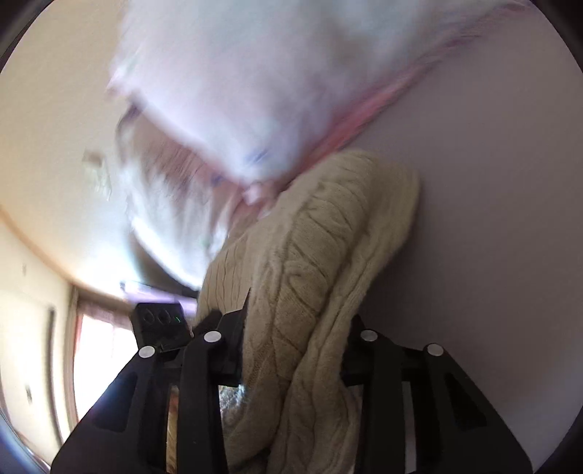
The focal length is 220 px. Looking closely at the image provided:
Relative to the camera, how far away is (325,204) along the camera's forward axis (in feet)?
0.321

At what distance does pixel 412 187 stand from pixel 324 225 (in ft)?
0.219

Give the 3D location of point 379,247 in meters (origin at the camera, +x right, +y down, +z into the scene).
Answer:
(0.040, 0.003, 0.097)

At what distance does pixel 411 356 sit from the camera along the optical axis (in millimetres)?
69

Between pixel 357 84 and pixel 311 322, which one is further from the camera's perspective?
pixel 357 84

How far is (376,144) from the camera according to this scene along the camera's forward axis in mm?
168

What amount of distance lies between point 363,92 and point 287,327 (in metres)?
0.192

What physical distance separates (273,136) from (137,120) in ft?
0.862

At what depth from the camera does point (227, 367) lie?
0.068 m

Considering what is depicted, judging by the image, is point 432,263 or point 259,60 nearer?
point 432,263

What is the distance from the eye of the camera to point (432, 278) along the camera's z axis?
0.100 metres

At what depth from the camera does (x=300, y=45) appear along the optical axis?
11.8cm

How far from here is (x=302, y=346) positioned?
7.6 cm

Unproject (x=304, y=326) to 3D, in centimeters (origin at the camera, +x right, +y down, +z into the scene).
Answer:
(0.5, 3.2, 7.8)

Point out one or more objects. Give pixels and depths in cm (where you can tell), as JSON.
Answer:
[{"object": "bright window", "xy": [98, 357]}, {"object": "pink floral pillow", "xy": [248, 84], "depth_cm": 15.3}]

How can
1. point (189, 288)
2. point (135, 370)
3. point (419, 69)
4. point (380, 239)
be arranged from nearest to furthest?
point (135, 370)
point (380, 239)
point (419, 69)
point (189, 288)

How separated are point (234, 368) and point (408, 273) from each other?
4.02 inches

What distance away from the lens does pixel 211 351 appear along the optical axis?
0.232 feet
